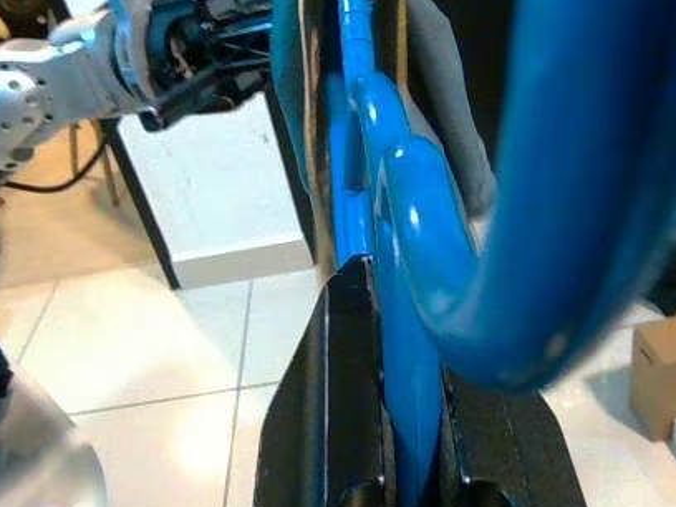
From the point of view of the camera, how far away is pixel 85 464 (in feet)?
2.420

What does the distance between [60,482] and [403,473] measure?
754 millimetres

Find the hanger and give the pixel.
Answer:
[373, 131]

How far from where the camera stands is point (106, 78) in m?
0.345

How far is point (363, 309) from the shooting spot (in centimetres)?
8.0

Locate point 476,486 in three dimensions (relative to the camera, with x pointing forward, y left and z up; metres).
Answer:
(0.066, -0.013, -0.022)

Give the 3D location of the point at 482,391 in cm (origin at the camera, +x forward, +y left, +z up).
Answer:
(6.9, -1.5, -1.4)

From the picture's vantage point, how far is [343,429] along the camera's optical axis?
6.7 centimetres

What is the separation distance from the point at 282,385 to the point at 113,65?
30.3 centimetres

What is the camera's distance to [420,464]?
0.071m

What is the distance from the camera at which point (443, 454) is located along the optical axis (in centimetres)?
6.9

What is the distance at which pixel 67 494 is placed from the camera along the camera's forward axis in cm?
72.1

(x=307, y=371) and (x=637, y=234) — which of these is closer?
(x=637, y=234)

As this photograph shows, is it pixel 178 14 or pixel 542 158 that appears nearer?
pixel 542 158

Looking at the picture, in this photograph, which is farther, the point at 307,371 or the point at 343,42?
the point at 343,42

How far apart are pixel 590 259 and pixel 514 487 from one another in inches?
1.02

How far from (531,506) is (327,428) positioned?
20 mm

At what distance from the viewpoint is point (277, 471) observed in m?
0.068
